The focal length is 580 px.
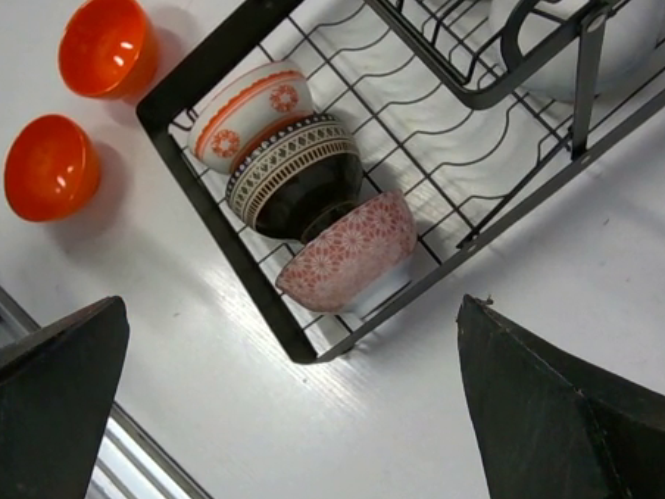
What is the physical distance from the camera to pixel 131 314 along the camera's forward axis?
573 millimetres

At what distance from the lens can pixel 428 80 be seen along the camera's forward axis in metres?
0.470

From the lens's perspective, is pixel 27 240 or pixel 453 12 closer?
pixel 453 12

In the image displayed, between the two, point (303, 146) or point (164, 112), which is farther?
point (164, 112)

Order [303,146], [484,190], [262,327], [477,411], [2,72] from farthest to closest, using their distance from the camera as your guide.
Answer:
[2,72], [262,327], [484,190], [303,146], [477,411]

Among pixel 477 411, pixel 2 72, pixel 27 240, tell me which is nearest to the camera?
pixel 477 411

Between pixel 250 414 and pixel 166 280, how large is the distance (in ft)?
0.510

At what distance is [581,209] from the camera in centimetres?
43.6

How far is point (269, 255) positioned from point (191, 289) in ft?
0.331

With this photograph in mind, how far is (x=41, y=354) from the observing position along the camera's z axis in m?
0.103

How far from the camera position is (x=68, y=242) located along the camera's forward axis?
0.617 m

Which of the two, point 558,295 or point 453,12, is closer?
point 558,295

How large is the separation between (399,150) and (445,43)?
95mm

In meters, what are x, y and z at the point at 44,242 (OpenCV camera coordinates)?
(-0.321, -0.008, 0.631)

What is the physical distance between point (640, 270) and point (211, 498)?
401mm

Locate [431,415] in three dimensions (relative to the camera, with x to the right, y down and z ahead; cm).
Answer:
(7.7, 12.9, 45.5)

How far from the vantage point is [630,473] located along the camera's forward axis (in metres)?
0.070

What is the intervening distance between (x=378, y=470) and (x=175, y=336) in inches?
8.89

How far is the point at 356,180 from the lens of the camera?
435 mm

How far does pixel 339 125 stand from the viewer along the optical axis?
426mm

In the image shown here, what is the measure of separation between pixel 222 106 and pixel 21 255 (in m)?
0.368

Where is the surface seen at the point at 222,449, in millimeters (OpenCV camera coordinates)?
(-99, 179, 516)

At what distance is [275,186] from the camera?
0.404 meters
